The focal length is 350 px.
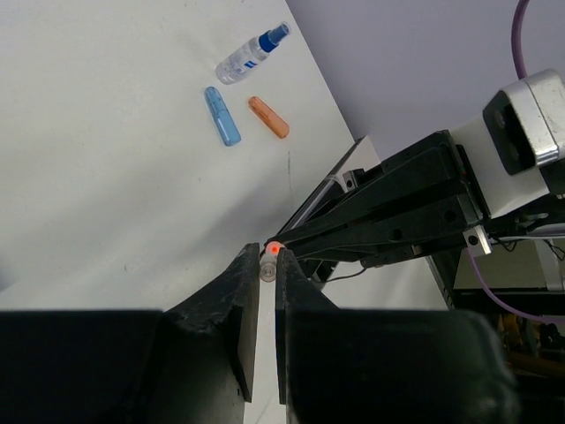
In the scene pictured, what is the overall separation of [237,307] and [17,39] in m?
0.395

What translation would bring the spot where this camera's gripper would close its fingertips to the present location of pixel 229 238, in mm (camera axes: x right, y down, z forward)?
(-66, 15, 319)

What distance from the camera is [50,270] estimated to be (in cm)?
31.6

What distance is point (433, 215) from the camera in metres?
0.203

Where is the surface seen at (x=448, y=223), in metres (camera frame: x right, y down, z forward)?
(0.095, 0.005, 0.199)

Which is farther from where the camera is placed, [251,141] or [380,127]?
[380,127]

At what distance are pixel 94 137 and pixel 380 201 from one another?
1.010ft

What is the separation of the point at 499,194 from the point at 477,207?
0.015 metres

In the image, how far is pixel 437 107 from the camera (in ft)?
2.211

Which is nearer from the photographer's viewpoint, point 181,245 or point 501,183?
point 501,183

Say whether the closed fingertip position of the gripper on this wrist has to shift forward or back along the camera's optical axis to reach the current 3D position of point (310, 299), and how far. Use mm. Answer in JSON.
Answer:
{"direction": "back", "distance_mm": 62}

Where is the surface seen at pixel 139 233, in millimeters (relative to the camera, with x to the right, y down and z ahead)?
(-157, 20, 382)

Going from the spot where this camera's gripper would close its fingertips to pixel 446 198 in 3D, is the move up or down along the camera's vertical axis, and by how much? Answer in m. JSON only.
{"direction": "up", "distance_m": 0.026}

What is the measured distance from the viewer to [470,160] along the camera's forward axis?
20.6 cm

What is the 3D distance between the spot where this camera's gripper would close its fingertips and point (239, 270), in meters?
0.040

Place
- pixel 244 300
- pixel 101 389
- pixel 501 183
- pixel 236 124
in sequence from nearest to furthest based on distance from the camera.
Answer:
pixel 101 389, pixel 244 300, pixel 501 183, pixel 236 124

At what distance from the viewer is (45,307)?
1.011 ft

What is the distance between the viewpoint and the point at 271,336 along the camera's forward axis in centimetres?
4.2

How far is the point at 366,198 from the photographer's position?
22.0 cm

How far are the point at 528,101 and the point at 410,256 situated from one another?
0.118m

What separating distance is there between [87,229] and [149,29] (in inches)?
10.46

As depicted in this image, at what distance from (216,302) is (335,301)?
0.558m

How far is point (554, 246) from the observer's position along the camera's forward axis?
2.458ft

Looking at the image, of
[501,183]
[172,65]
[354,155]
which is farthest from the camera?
[354,155]

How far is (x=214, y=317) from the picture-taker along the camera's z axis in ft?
0.238

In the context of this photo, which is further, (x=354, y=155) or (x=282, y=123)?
(x=354, y=155)

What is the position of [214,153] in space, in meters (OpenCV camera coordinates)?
(-0.094, -0.085, 0.475)
